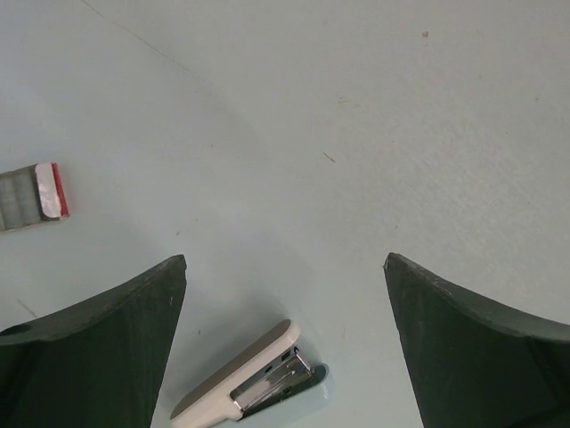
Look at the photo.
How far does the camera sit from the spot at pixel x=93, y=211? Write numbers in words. Ten inches.
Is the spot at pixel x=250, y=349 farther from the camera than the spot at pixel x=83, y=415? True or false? True.
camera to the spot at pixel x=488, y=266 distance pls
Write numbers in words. Ten inches.
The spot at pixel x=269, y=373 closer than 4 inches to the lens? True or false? False.
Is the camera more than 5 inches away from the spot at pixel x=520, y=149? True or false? True.
